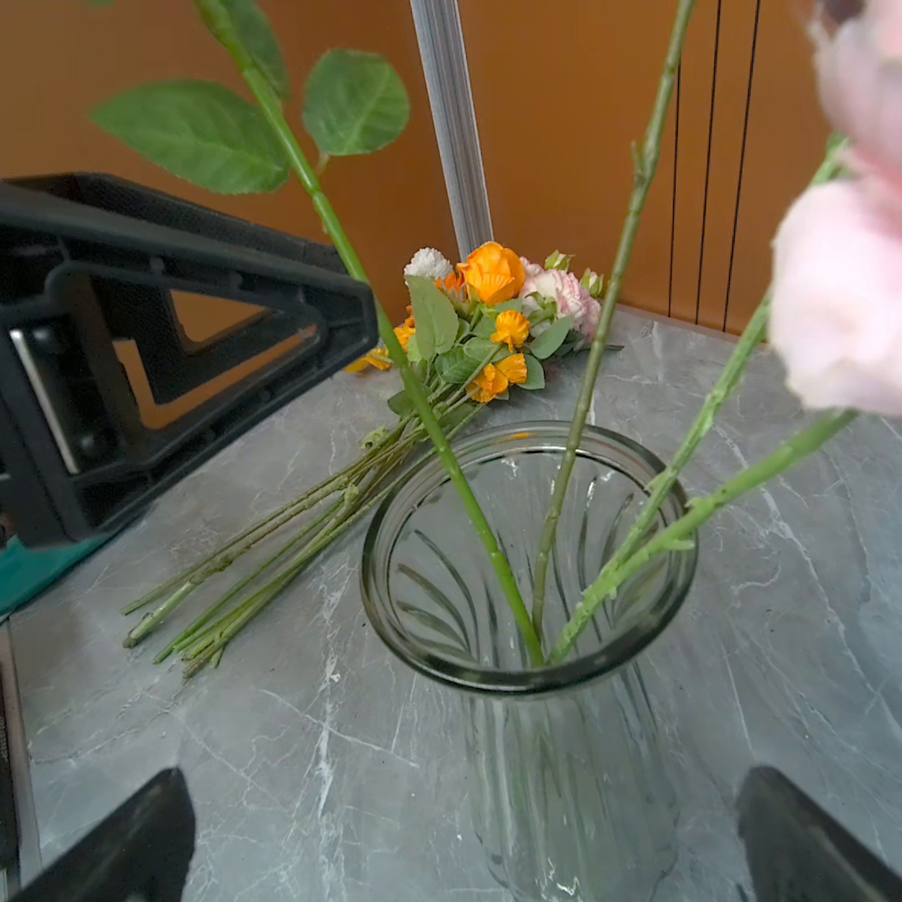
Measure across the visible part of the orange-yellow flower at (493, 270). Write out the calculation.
Real size ≈ 6.0 cm
Edges: (477, 248), (513, 297)
Apparent size = sqrt((513 - 477)^2 + (297 - 248)^2) = 61 px
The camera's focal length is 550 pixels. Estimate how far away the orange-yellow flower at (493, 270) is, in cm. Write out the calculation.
Distance = focal length * real size / apparent size = 550 * 6.0 / 61 = 54.1 cm
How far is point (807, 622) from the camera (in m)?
0.359
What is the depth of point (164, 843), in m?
0.087
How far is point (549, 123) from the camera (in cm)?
68.9
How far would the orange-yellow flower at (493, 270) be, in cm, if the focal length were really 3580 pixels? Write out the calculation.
Distance = focal length * real size / apparent size = 3580 * 6.0 / 61 = 352.1 cm
